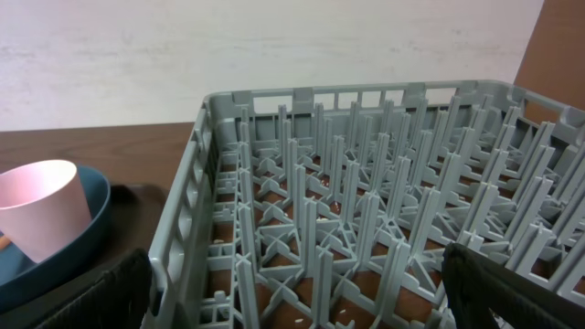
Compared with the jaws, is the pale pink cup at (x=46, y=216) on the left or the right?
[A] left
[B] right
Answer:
[A] left
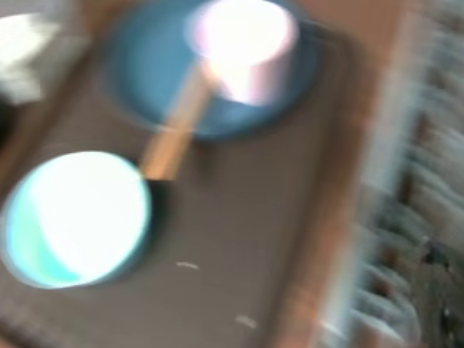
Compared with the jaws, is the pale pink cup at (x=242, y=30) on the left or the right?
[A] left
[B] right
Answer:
[B] right
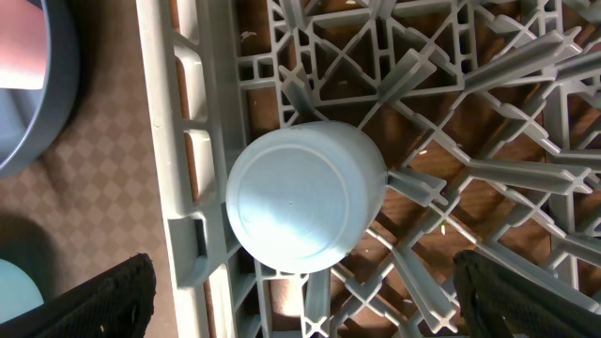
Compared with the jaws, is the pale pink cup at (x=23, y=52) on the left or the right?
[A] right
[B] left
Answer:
[B] left
